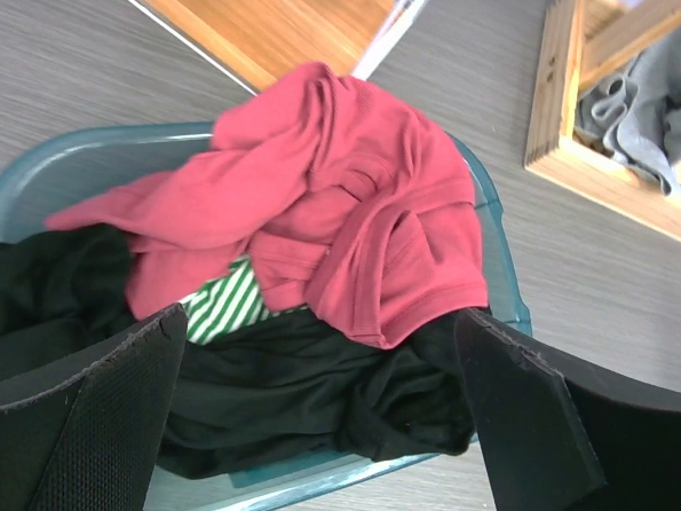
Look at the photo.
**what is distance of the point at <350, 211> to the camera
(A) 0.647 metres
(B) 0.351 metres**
(B) 0.351 metres

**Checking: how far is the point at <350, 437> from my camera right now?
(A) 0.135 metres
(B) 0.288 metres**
(B) 0.288 metres

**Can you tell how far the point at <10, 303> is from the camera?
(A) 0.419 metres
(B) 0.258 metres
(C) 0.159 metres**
(B) 0.258 metres

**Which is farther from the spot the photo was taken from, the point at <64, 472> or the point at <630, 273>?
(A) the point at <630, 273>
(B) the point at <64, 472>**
(A) the point at <630, 273>

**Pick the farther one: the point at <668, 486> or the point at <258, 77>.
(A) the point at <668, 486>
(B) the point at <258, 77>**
(B) the point at <258, 77>

